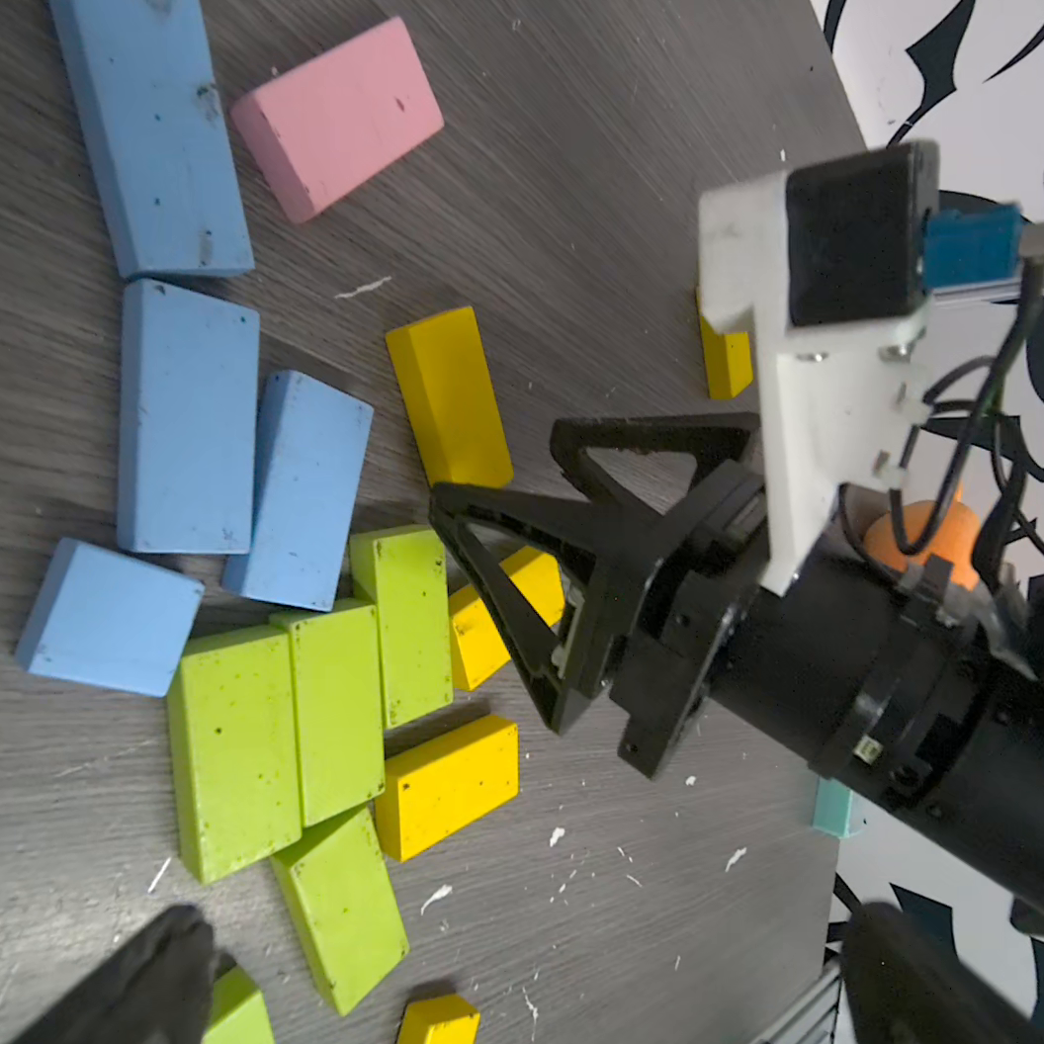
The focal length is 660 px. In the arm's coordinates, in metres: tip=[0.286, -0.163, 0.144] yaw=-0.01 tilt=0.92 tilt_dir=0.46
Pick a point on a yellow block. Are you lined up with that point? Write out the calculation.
Yellow block: pixel (435, 348)
Going straight down, the gripper lands at: (168, 748)
Error right in the image ~ 0.087 m
Error up in the image ~ 0.107 m
Image right, in the arm's axes = (cos(yaw), sin(yaw)) = (cos(-0.01), sin(-0.01)) = (1.000, -0.010)
Image up, in the arm's axes = (-sin(yaw), cos(yaw)) = (0.010, 1.000)
Move = error right * image right + error up * image up = 0.087 * (1.000, -0.010) + 0.107 * (0.010, 1.000) = (0.088, 0.106) m
Target = tip + move = (0.286, -0.163) + (0.088, 0.106) = (0.374, -0.057) m
Distance to move = sqrt(0.088**2 + 0.106**2) = 0.138 m
Lined up (within 0.02 m)? 0.138 >= 0.02, so no
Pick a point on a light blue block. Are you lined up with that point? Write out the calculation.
Light blue block: pixel (113, 615)
Going straight down, the gripper lands at: (168, 748)
Error right in the image ~ -0.013 m
Error up in the image ~ 0.035 m
Image right, in the arm's axes = (cos(yaw), sin(yaw)) = (cos(-0.01), sin(-0.01)) = (1.000, -0.010)
Image up, in the arm's axes = (-sin(yaw), cos(yaw)) = (0.010, 1.000)
Move = error right * image right + error up * image up = -0.013 * (1.000, -0.010) + 0.035 * (0.010, 1.000) = (-0.013, 0.035) m
Target = tip + move = (0.286, -0.163) + (-0.013, 0.035) = (0.273, -0.128) m
Distance to move = sqrt((-0.013)**2 + 0.035**2) = 0.037 m
Lined up (within 0.02 m)? 0.037 >= 0.02, so no
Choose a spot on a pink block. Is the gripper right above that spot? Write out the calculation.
Pink block: pixel (350, 109)
Going straight down, the gripper lands at: (168, 748)
Error right in the image ~ 0.052 m
Error up in the image ~ 0.164 m
Image right, in the arm's axes = (cos(yaw), sin(yaw)) = (cos(-0.01), sin(-0.01)) = (1.000, -0.010)
Image up, in the arm's axes = (-sin(yaw), cos(yaw)) = (0.010, 1.000)
Move = error right * image right + error up * image up = 0.052 * (1.000, -0.010) + 0.164 * (0.010, 1.000) = (0.054, 0.163) m
Target = tip + move = (0.286, -0.163) + (0.054, 0.163) = (0.340, 0.000) m
Distance to move = sqrt(0.054**2 + 0.163**2) = 0.172 m
Lined up (within 0.02 m)? 0.172 >= 0.02, so no
